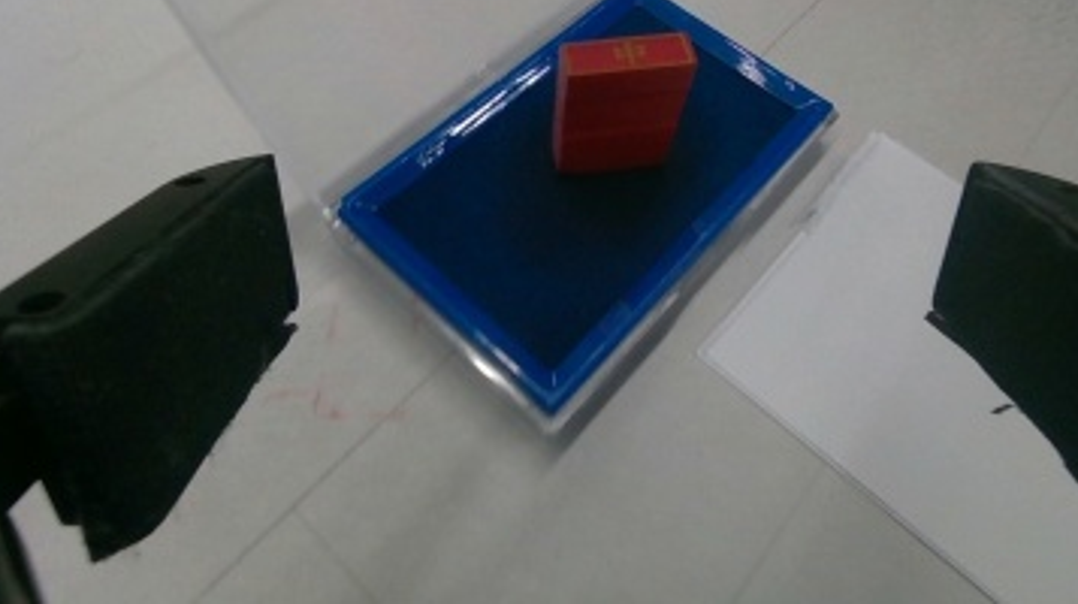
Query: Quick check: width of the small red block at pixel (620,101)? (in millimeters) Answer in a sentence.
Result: Edge to edge, the small red block at pixel (620,101) spans 33 millimeters.
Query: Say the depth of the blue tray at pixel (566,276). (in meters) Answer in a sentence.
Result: The blue tray at pixel (566,276) is at a depth of 0.175 meters.
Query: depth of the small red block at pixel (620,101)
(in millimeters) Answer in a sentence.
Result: From where the picture was taken, the small red block at pixel (620,101) is about 164 millimeters away.
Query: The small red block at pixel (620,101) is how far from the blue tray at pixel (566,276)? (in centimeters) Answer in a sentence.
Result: The blue tray at pixel (566,276) and the small red block at pixel (620,101) sit about 4.8 centimeters from each other.
